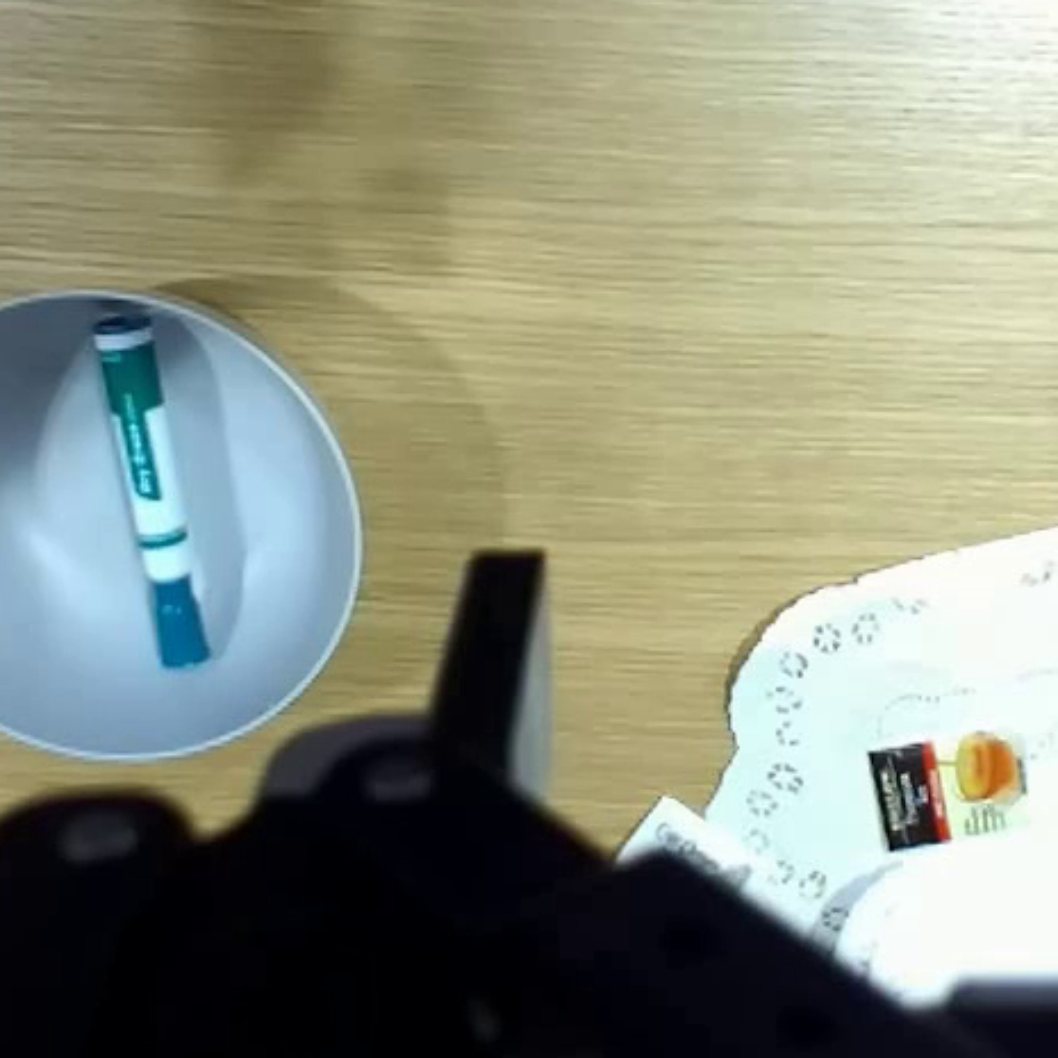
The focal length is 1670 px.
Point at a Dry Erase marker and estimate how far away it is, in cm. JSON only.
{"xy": [126, 328], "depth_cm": 58.5}
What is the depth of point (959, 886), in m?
0.68
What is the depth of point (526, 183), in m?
0.61
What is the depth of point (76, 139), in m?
0.60
